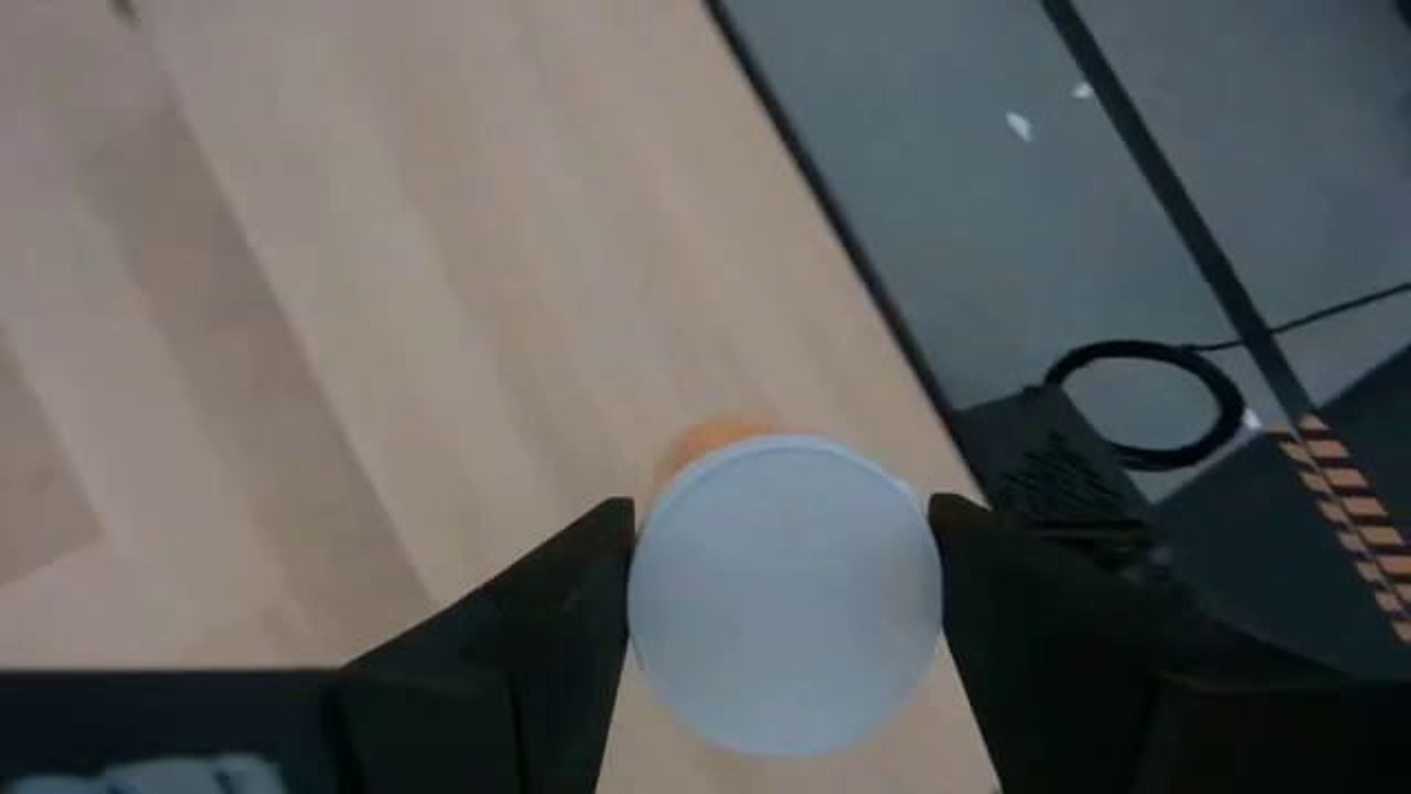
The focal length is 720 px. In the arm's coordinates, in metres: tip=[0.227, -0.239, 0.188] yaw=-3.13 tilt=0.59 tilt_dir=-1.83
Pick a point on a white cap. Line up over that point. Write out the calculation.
White cap: at (777, 585)
Going straight down, the gripper lands at: (777, 521)
Gap right in the picture ≈ -0.003 m
Gap up in the picture ≈ -0.009 m
Picture right, in the arm's axes = (cos(yaw), sin(yaw)) = (cos(-3.13), sin(-3.13)) = (-1.000, -0.012)
Picture up, in the arm's axes = (-sin(yaw), cos(yaw)) = (0.012, -1.000)
Move = gap right × picture right + gap up × picture up = -0.003 × (-1.000, -0.012) + (-0.009) × (0.012, -1.000) = (0.003, 0.009) m
New position = tip + move = (0.227, -0.239) + (0.003, 0.009) = (0.230, -0.230) m
Distance to move = √(0.003² + 0.009²) = 0.009 m
Lined up before moving (within 0.02 m)? 0.009 < 0.02, so yes
